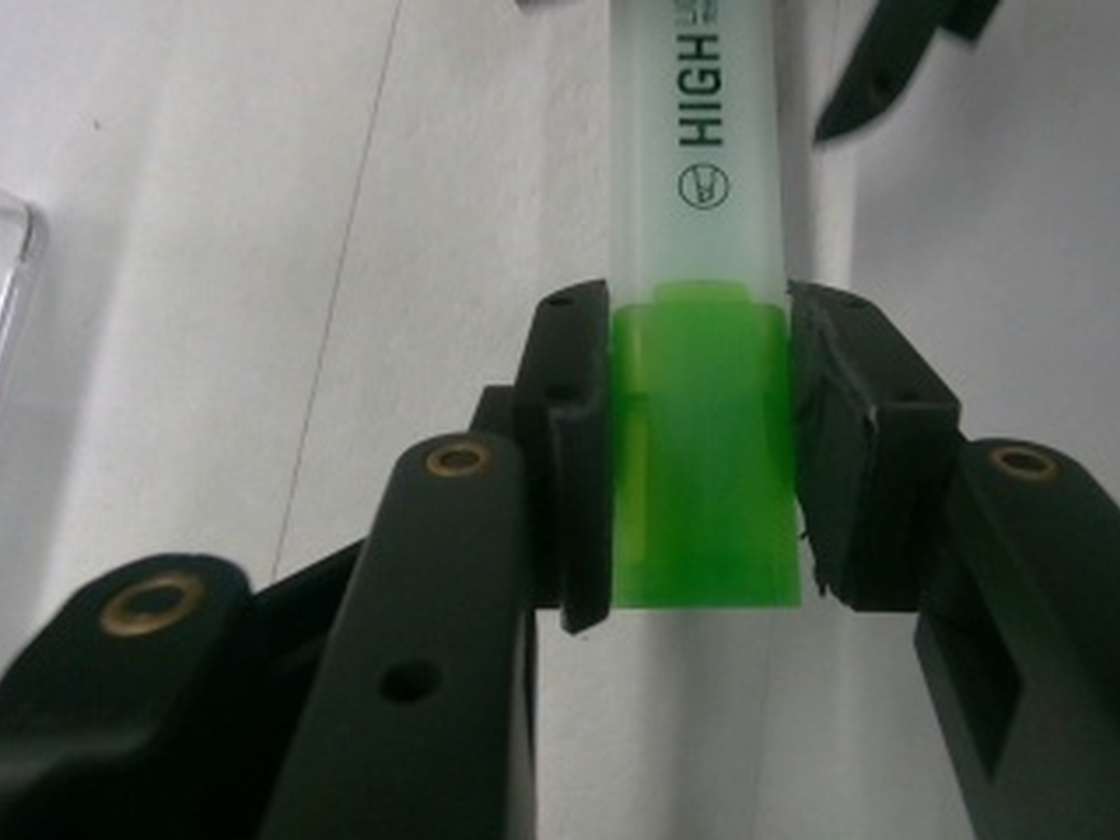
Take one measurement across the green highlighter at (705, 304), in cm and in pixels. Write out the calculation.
Physical span ≈ 2.1 cm
Opposite edges: (614, 304), (785, 304)
Span in the image = 785 - 614 = 171 px
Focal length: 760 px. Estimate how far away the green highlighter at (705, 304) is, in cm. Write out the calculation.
Depth = focal length × physical span / span in the image = 760 × 2.1 / 171 = 9.3 cm
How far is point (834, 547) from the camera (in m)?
0.09
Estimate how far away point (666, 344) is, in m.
0.09
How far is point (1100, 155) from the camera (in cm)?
13.9
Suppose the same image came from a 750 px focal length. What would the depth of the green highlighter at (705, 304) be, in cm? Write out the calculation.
Depth = focal length × physical span / span in the image = 750 × 2.1 / 171 = 9.2 cm
